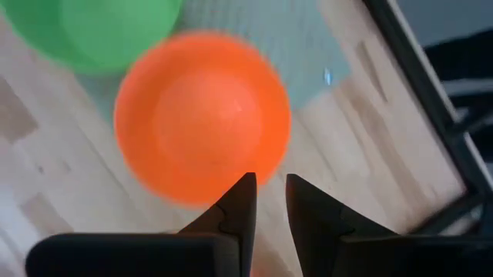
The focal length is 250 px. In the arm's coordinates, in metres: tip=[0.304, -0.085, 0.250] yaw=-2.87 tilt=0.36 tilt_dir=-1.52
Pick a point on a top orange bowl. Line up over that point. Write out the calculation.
Top orange bowl: at (202, 115)
Spot straight below the gripper: (251, 165)
Offset right in the image ~ -0.037 m
Offset up in the image ~ 0.037 m
Image right, in the arm's axes = (cos(yaw), sin(yaw)) = (cos(-2.87), sin(-2.87)) = (-0.963, -0.268)
Image up, in the arm's axes = (-sin(yaw), cos(yaw)) = (0.268, -0.963)
Move = offset right * image right + offset up * image up = -0.037 * (-0.963, -0.268) + 0.037 * (0.268, -0.963) = (0.046, -0.026) m
Target = tip + move = (0.304, -0.085) + (0.046, -0.026) = (0.350, -0.111) m
Distance to move = sqrt(0.046**2 + (-0.026)**2) = 0.053 m
Lined up already (within 0.02 m)? 0.053 >= 0.02, so no
